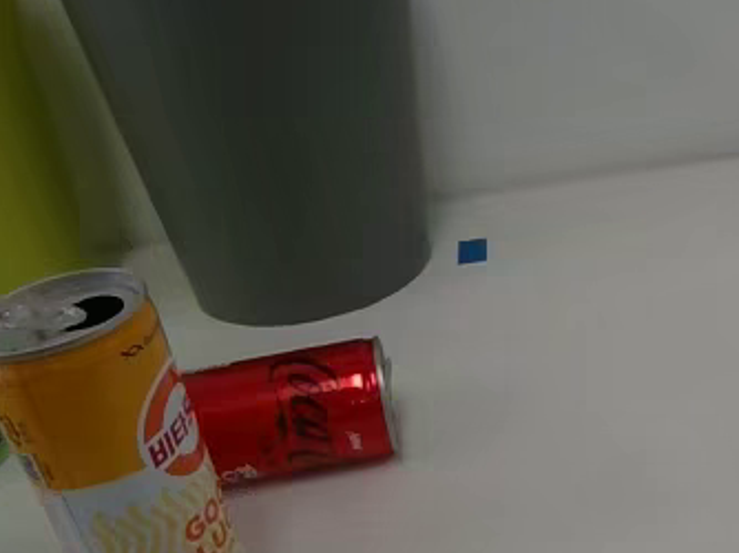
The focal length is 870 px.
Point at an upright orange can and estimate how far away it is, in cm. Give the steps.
Pixel: (127, 467)
Endpoints: (47, 514), (199, 438)
Span in the image = √((199 - 47)² + (514 - 438)²) = 170 px
Actual span ≈ 4.9 cm
Distance = focal length · actual span / span in the image = 870 · 4.9 / 170 = 25.1 cm
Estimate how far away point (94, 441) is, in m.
0.24
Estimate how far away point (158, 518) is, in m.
0.26
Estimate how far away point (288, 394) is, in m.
0.36
